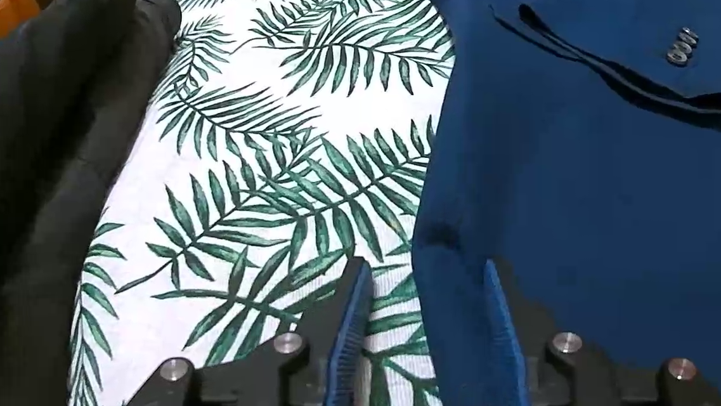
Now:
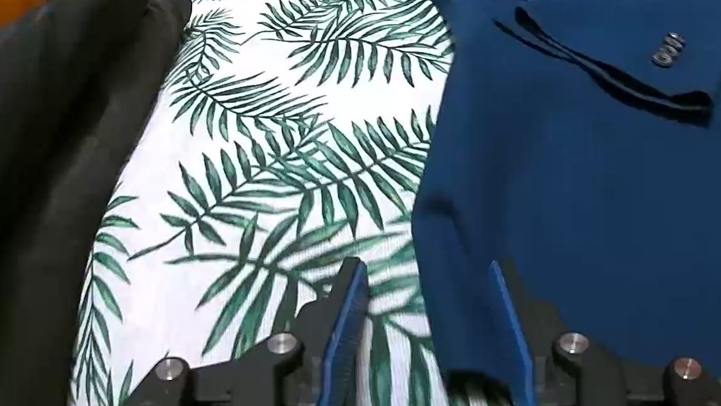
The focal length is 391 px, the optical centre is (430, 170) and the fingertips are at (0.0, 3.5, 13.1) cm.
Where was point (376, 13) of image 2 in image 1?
[372, 15]
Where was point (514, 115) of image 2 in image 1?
[522, 126]
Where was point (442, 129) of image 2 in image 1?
[443, 145]
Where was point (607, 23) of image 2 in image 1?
[616, 19]
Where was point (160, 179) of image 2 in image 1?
[147, 204]
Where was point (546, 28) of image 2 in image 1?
[552, 26]
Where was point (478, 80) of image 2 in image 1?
[481, 87]
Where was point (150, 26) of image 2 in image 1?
[138, 38]
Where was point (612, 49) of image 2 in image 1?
[622, 48]
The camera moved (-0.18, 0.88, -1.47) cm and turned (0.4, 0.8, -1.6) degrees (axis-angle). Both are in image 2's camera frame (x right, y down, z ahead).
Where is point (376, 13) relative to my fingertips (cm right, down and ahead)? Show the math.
Match in image 1: (372, 15)
Lens distortion: small
With the camera's turn undone = (372, 15) rotated by (-0.4, -0.8, 1.6) degrees = (371, 16)
Disparity in x = 371 − 376 = -5 px, too small to triangulate
Depth ≈ 28.8 cm
Right of the camera ≈ -4.2 cm
Down from the camera ≈ -12.4 cm
From the fingertips = (right, down, depth) − fingertips = (-4.2, -12.4, 28.8) − (0.0, 3.5, 13.1) = (-4.2, -15.9, 15.7) cm
Would closing now pinch that exact spot? no
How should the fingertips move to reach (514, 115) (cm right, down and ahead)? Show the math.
Match in image 1: (522, 126)
Lens distortion: small
With the camera's turn undone = (522, 126) rotated by (-0.4, -0.8, 1.6) degrees = (517, 131)
Disparity in y = 131 − 115 = 16 px
Pixels from centre = 131 − 170 = -39 px
Depth = (focal length × move down − pixels from centre × move ahead) / disparity = (391 × 0.88 − (-39) × (-1.47)) / 16 = (344.08 − 57.33) / 16 = 286.75 / 16 = 17.9 cm
Right of the camera = (x − centre x) × depth / focal length = (514 − 430) × 17.9 / 391 = 3.8 cm
Down from the camera = (y − centre y) × depth / focal length = (115 − 170) × 17.9 / 391 = -2.5 cm
From the fingertips = (right, down, depth) − fingertips = (3.8, -2.5, 17.9) − (0.0, 3.5, 13.1) = (3.8, -6.0, 4.8) cm
Would closing now pinch that exact spot? no
